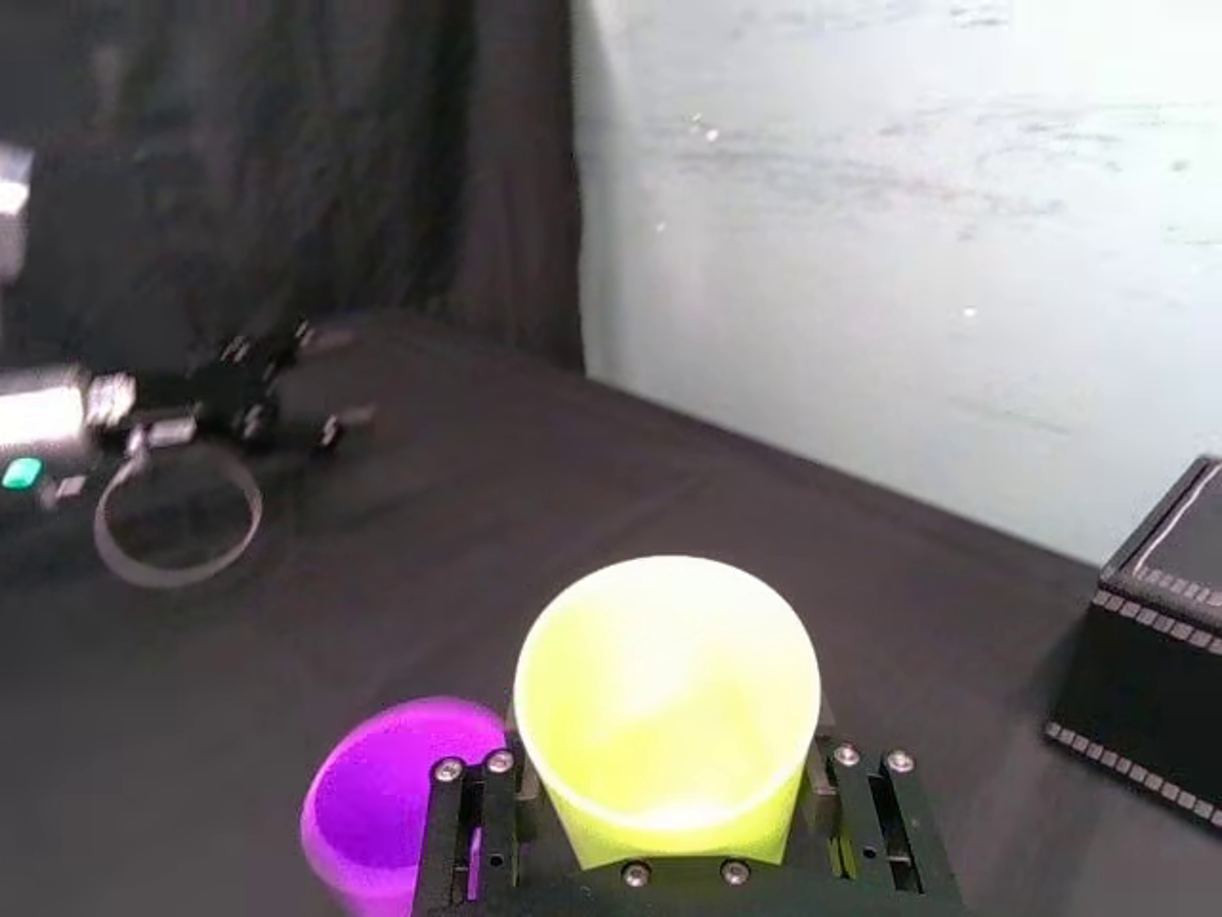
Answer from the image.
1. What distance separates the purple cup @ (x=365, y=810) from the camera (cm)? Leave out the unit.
25.2
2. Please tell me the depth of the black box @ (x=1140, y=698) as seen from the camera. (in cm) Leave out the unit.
28.6
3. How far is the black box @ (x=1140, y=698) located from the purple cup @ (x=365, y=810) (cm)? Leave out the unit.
28.9
